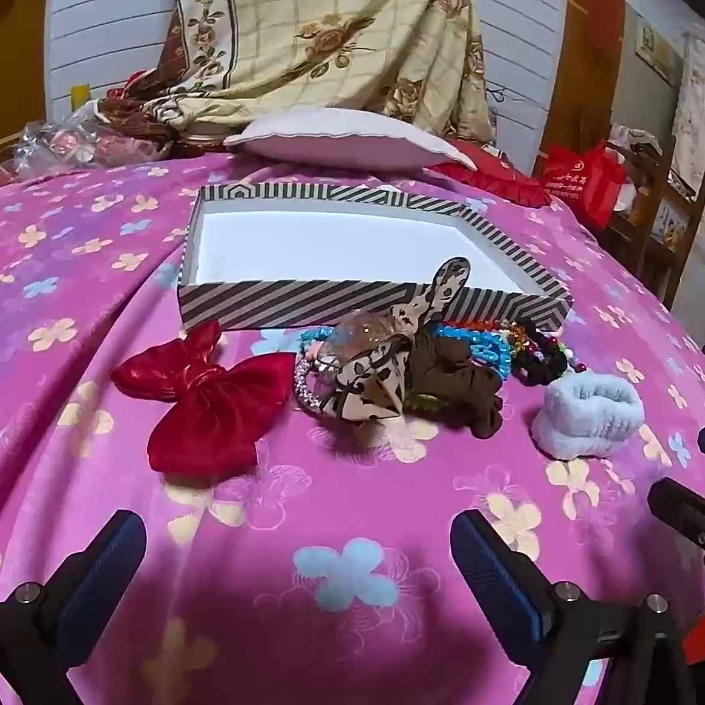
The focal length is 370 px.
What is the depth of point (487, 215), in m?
0.506
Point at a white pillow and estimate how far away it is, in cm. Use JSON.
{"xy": [341, 141], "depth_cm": 47.3}
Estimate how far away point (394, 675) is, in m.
0.113
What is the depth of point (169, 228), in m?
0.354
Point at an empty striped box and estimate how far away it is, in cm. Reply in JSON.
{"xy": [359, 299], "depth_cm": 23.3}
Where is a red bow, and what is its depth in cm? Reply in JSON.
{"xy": [206, 402], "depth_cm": 16.8}
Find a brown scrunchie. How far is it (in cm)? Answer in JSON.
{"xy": [456, 374], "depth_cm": 18.1}
